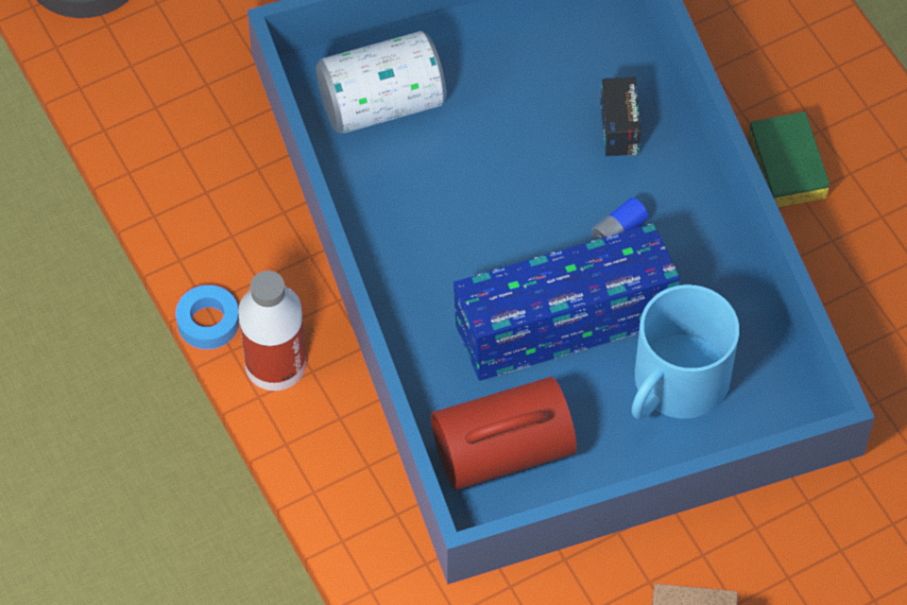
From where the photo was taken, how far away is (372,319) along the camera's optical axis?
266.6cm

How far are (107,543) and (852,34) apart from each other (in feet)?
3.501

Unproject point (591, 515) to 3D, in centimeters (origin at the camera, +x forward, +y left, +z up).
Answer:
(259.5, -12.2, -18.7)

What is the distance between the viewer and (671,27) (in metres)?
2.858

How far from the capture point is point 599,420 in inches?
106.18

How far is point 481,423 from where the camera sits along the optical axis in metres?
2.613

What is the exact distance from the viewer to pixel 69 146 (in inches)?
112.22

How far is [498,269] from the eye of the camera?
2696 millimetres

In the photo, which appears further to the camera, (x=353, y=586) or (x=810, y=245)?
(x=810, y=245)

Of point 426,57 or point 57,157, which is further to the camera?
point 57,157

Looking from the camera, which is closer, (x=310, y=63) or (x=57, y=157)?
(x=310, y=63)

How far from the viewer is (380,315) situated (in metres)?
2.751

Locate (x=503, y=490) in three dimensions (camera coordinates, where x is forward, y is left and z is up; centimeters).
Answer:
(266.2, -4.5, -16.9)

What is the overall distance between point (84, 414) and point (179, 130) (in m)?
0.699

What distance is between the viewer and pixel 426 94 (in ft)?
9.228

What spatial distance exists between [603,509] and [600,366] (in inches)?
7.10

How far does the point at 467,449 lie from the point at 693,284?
0.305 meters
